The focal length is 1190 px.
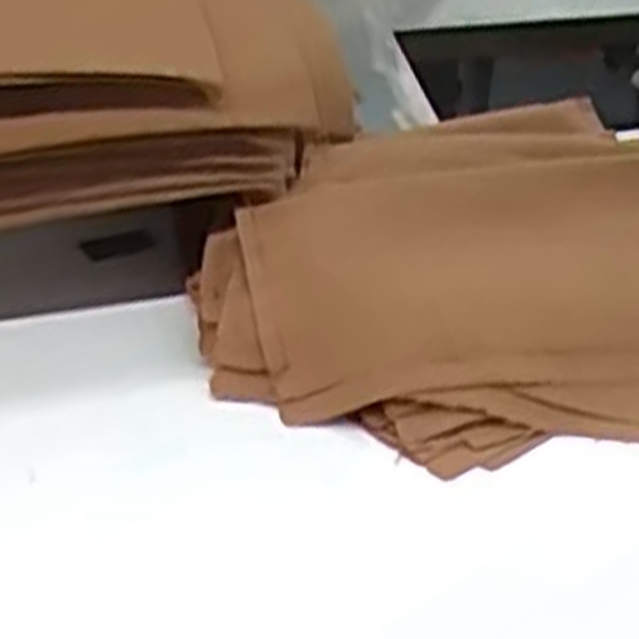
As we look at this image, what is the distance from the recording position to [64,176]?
0.480 meters

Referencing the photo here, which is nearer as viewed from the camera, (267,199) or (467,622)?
(467,622)

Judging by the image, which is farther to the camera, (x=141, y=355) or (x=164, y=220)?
(x=164, y=220)

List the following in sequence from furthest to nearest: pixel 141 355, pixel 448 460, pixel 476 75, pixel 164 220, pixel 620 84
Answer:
pixel 620 84 → pixel 476 75 → pixel 164 220 → pixel 141 355 → pixel 448 460

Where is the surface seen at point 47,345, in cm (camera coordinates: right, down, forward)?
(-10.9, 1.0, 47.8)

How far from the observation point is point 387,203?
1.605 ft

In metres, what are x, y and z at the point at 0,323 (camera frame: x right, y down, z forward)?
(-0.131, 0.002, 0.489)

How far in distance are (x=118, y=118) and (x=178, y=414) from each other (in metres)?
0.128

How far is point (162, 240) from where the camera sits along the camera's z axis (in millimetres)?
556

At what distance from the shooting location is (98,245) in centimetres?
54.3

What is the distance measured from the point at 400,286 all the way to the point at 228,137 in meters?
0.103

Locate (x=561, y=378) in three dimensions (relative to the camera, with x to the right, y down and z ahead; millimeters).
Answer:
(91, 22, 451)

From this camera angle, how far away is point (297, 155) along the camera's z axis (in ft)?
1.704

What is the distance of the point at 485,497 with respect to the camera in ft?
1.401

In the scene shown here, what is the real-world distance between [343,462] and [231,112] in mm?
162

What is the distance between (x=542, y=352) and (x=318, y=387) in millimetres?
86

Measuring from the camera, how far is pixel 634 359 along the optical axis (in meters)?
0.463

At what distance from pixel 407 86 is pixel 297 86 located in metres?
0.375

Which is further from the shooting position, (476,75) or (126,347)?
(476,75)

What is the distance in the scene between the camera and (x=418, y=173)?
50.8 centimetres

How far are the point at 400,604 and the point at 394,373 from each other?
82mm

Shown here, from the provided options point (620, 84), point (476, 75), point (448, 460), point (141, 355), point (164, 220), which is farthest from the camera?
point (620, 84)

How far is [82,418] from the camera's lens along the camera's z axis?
43.7 cm
